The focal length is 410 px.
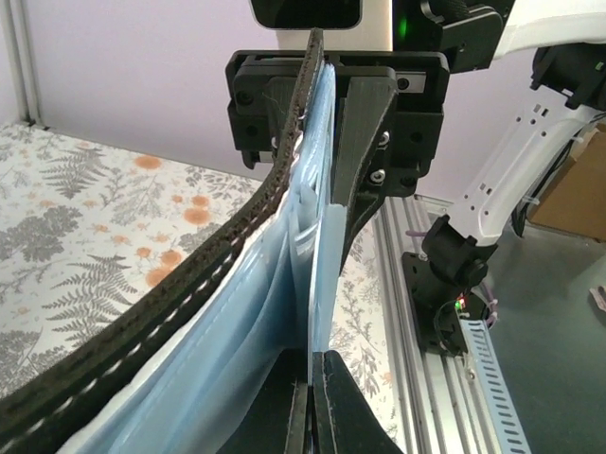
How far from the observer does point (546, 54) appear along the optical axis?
431 millimetres

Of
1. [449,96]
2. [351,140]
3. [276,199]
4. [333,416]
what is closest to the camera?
[333,416]

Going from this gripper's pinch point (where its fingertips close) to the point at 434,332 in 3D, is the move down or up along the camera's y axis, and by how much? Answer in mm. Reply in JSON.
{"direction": "down", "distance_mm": 117}

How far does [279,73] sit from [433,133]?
3.02 inches

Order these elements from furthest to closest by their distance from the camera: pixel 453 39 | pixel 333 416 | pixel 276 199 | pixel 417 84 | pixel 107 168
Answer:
1. pixel 107 168
2. pixel 453 39
3. pixel 417 84
4. pixel 276 199
5. pixel 333 416

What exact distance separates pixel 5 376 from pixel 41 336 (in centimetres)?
5.2

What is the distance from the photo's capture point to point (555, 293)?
0.734 m

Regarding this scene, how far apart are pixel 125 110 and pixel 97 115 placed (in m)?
0.063

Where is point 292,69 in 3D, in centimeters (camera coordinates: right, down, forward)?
(-0.5, -6.8, 17.6)

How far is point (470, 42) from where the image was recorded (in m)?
0.253

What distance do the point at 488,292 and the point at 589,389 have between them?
187 millimetres

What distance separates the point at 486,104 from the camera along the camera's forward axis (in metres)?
0.769

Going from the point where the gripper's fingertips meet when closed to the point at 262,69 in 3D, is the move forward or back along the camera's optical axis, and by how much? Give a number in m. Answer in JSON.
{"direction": "forward", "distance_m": 0.081}

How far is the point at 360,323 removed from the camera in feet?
1.900

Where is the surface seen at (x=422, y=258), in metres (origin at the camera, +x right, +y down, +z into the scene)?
(0.207, 0.055, 0.707)

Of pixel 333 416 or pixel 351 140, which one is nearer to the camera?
pixel 333 416

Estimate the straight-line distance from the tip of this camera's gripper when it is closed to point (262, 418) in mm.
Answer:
33

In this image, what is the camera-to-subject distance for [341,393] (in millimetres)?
70

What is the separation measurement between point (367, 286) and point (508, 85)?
460 millimetres

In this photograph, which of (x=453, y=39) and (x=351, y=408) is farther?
(x=453, y=39)

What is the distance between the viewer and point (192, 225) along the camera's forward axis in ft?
2.138

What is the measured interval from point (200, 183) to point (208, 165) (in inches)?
5.31

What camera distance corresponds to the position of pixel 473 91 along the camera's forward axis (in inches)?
29.71

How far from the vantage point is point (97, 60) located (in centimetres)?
74.7

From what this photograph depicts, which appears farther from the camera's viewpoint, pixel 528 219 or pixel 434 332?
pixel 528 219

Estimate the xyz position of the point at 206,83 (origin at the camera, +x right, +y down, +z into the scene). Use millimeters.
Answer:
(-180, -269, 766)

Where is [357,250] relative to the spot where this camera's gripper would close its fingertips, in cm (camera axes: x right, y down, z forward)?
(9.1, 0.5, 60.8)
